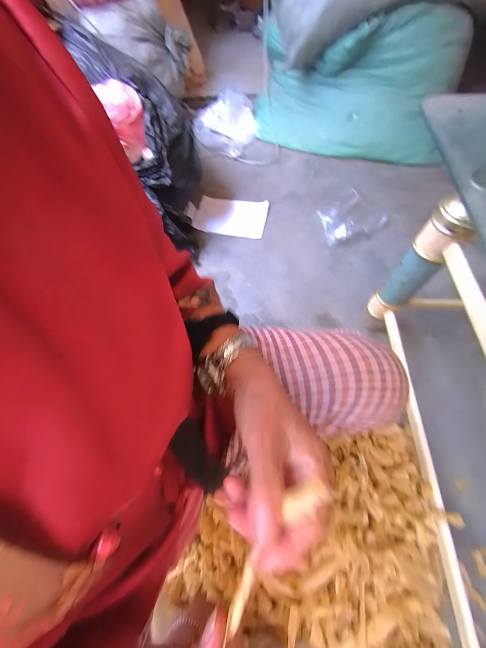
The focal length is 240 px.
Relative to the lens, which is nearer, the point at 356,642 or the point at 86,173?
the point at 86,173

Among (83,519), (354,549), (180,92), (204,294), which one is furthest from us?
(180,92)

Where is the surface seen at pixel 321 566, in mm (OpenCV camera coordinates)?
(118, 366, 362)

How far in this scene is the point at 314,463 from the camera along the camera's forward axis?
169 mm

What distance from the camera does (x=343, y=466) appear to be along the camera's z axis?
16.30 inches

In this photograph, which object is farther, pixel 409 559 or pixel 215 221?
pixel 215 221

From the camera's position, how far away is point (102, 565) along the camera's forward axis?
0.395 ft

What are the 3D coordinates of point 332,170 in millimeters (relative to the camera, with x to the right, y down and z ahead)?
(394, -678, 1062)

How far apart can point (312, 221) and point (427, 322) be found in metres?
0.54

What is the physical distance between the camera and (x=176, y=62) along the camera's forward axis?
1.09 meters

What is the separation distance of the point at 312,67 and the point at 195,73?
77.2cm

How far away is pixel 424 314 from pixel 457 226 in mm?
403

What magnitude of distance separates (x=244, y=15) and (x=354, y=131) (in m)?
1.34

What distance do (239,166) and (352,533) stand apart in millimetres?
1330

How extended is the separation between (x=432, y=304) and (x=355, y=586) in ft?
2.02

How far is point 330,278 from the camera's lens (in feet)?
2.75

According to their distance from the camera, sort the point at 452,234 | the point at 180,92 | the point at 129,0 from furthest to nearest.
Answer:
the point at 180,92
the point at 129,0
the point at 452,234

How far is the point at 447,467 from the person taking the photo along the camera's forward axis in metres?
0.57

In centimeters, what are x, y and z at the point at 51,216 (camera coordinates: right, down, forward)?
(-9.6, -5.4, 12.1)

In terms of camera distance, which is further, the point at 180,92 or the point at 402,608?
the point at 180,92

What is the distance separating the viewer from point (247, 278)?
0.86 meters

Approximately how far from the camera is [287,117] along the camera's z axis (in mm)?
1145

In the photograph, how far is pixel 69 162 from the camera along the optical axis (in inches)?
4.97
